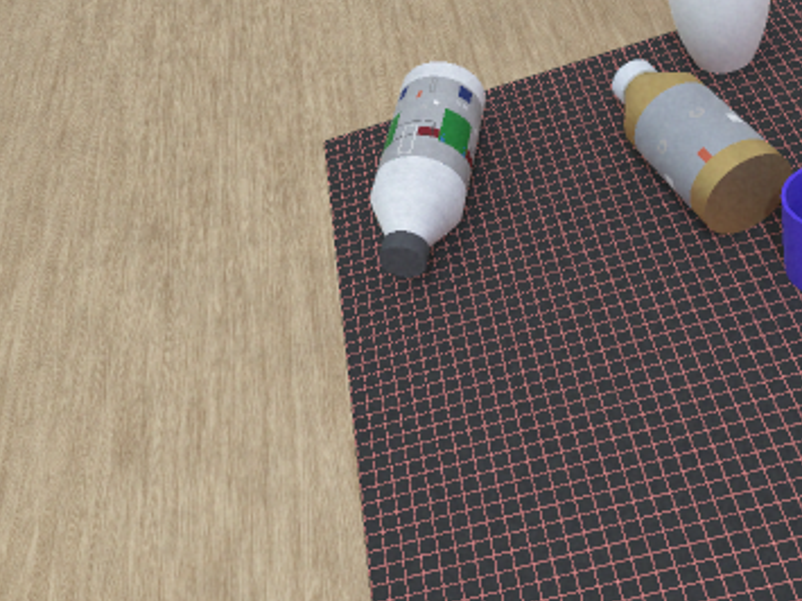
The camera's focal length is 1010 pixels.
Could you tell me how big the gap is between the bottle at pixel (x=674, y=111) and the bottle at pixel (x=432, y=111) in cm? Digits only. 9
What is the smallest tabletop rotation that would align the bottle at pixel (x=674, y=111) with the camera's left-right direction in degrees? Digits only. 69
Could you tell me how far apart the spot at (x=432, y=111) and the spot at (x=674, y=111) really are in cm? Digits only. 16
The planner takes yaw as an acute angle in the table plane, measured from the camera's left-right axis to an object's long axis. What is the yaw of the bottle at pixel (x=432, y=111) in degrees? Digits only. 78
